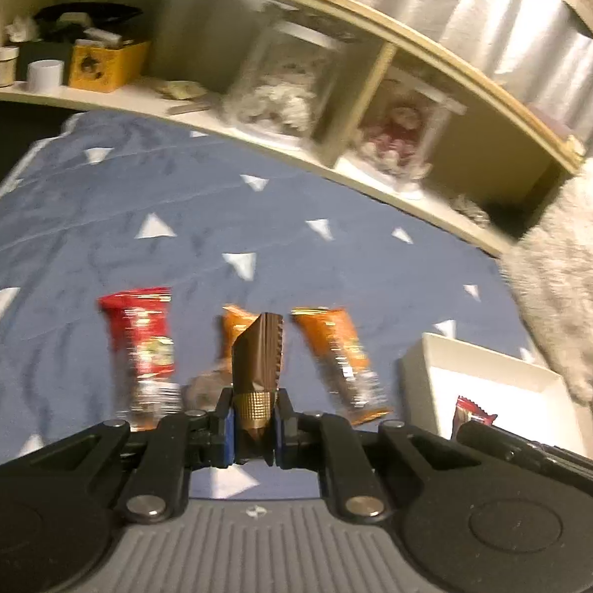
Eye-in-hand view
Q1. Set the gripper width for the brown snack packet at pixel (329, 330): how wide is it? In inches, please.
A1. 1.8 inches

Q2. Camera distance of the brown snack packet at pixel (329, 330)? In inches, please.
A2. 14.3 inches

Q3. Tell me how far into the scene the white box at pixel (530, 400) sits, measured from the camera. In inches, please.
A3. 17.7 inches

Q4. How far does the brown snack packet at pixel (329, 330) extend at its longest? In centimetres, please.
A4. 12.7 centimetres

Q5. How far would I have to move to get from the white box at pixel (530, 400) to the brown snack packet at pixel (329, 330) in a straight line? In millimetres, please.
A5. 387 millimetres

